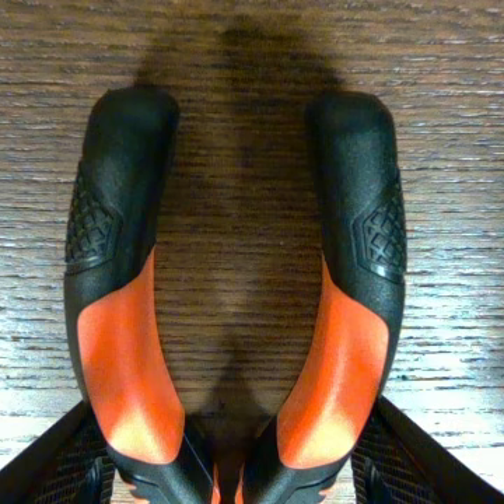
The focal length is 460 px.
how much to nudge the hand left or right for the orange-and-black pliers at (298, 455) right: 1.1 cm
